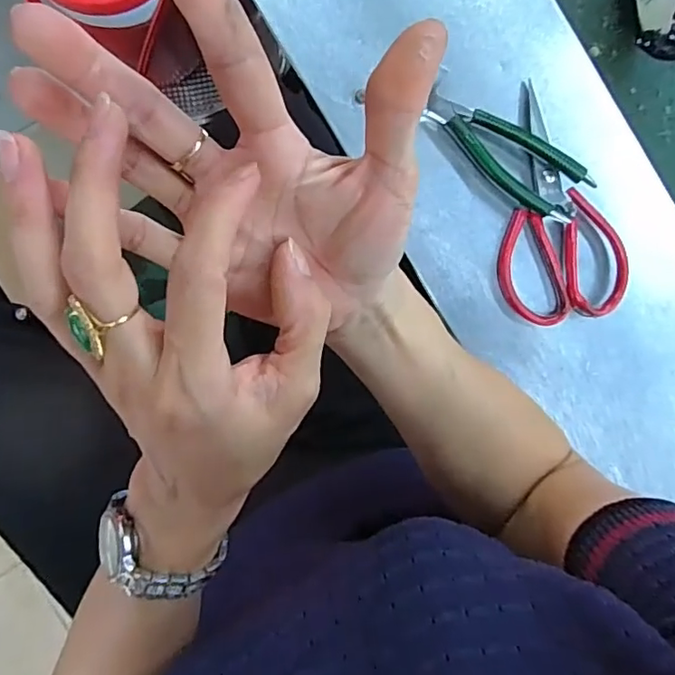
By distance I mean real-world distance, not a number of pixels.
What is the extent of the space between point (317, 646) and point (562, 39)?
18.84 inches

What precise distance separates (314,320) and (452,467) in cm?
16.2

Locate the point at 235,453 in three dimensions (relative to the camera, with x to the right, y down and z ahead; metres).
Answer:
(-0.037, 0.039, 0.200)

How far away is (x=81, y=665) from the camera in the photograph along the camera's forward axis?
0.960 feet

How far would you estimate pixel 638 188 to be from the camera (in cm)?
46.2

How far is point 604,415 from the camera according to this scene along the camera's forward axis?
1.625ft

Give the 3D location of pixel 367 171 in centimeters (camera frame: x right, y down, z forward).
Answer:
(1.1, -6.4, 19.6)

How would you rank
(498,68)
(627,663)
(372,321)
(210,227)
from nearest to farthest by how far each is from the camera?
(210,227) < (627,663) < (372,321) < (498,68)

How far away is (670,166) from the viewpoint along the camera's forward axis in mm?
495

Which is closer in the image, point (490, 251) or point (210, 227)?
point (210, 227)

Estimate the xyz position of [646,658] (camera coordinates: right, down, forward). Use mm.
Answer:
(94, 95, 187)

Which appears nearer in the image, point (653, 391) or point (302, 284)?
point (302, 284)

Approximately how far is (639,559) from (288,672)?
0.148 m

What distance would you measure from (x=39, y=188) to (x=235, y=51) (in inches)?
2.88

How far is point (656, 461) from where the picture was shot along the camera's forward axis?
1.649 feet

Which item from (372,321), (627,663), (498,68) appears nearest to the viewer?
(627,663)

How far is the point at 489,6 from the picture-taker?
0.430 metres

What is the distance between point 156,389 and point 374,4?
399 mm

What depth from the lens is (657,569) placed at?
0.743 feet

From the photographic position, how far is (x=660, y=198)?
46.5cm

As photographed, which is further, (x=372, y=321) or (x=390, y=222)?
(x=372, y=321)

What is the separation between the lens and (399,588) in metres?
0.246

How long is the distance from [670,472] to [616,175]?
0.862ft
